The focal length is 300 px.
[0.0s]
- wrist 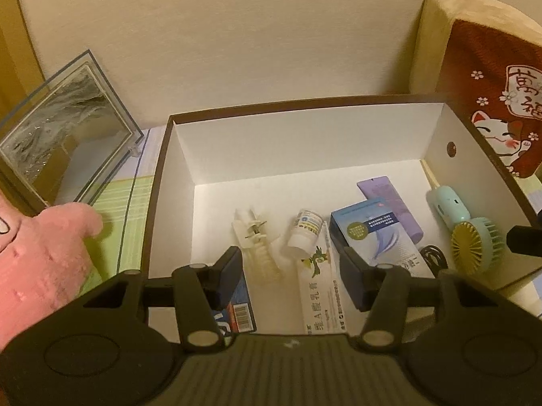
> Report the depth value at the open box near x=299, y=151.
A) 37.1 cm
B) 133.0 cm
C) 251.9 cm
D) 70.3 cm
A) 37.1 cm
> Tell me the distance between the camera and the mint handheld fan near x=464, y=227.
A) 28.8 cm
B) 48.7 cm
A) 28.8 cm
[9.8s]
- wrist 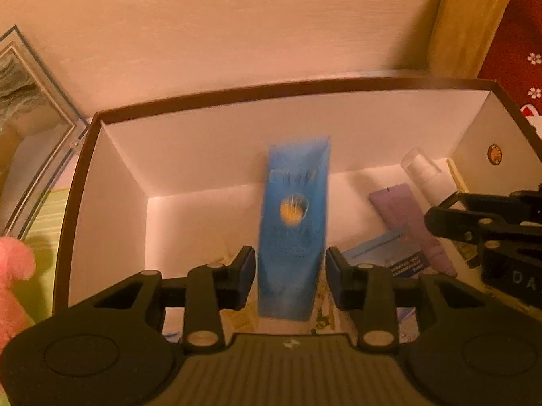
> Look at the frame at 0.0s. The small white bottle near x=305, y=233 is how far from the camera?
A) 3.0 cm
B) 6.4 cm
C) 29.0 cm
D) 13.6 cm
C) 29.0 cm
